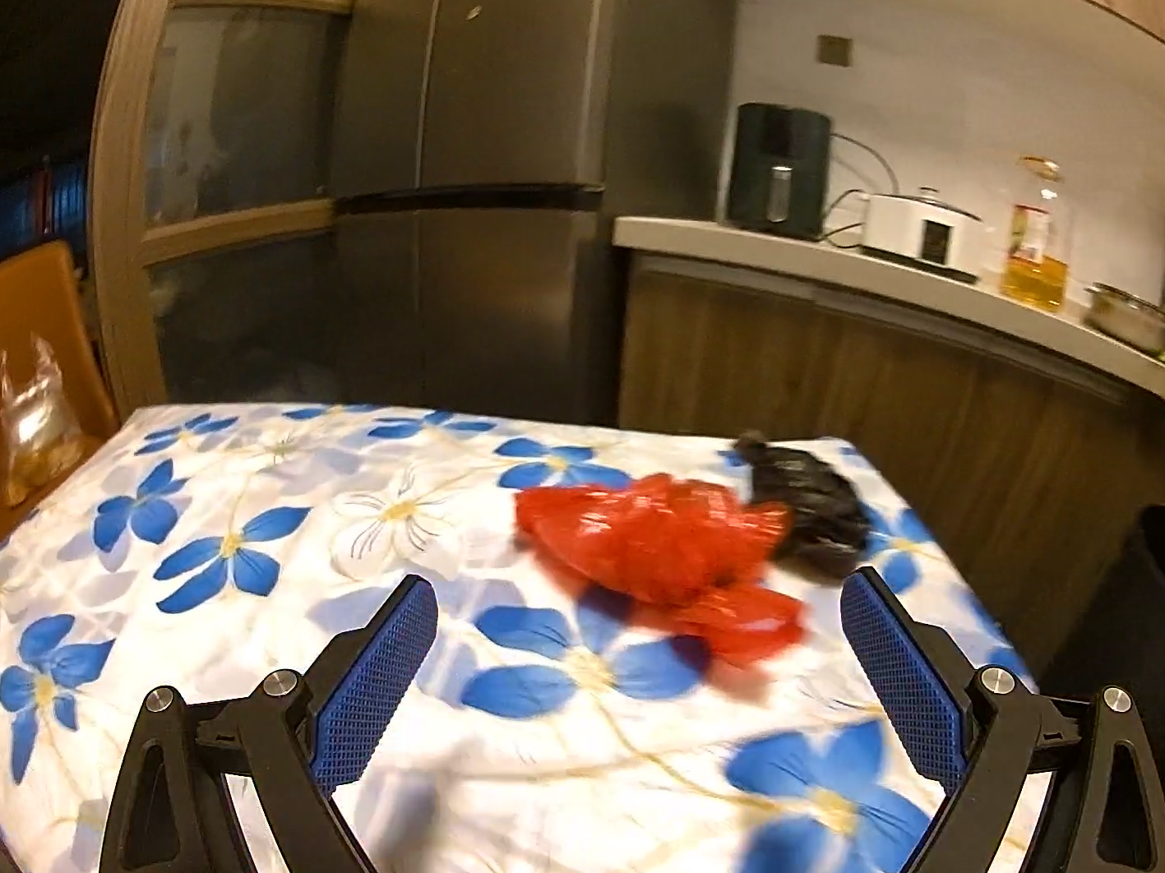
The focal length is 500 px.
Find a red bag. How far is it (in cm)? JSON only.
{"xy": [684, 549], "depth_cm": 19.0}
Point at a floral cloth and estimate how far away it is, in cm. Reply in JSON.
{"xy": [574, 801], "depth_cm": 13.5}
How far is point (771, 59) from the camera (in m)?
1.001
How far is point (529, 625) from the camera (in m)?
0.208
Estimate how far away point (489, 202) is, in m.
0.745
